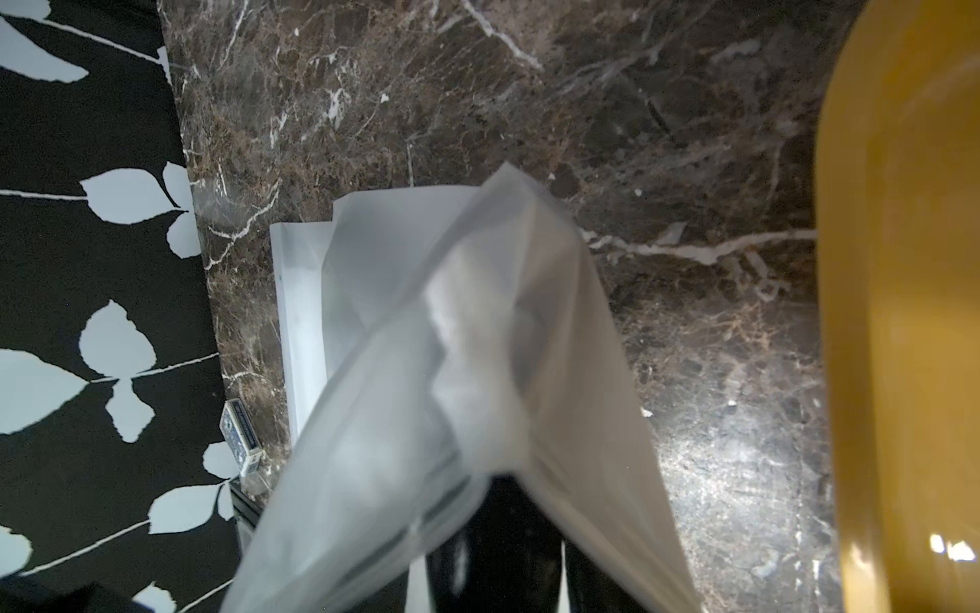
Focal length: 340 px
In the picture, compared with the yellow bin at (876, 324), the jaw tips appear lower.
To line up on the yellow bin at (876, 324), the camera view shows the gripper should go up.
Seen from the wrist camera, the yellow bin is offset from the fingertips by 8.5 centimeters right.
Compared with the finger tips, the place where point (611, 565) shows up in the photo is lower.
